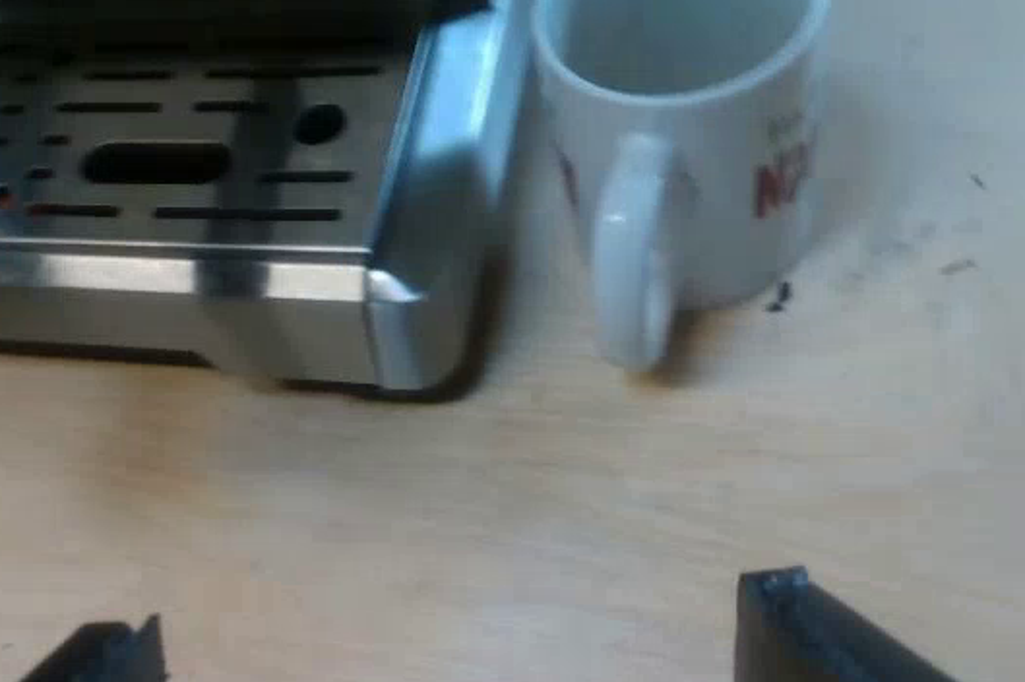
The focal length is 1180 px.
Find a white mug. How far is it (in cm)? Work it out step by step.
Location: (683, 115)
Endpoints: (557, 151), (814, 151)
Apparent size = 814 - 557 = 257 px
Physical size ≈ 7.6 cm
Distance from the camera = focal length × physical size / apparent size = 1180 × 7.6 / 257 = 34.9 cm
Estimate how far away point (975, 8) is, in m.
0.437
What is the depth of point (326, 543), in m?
0.382
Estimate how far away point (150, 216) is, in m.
0.392
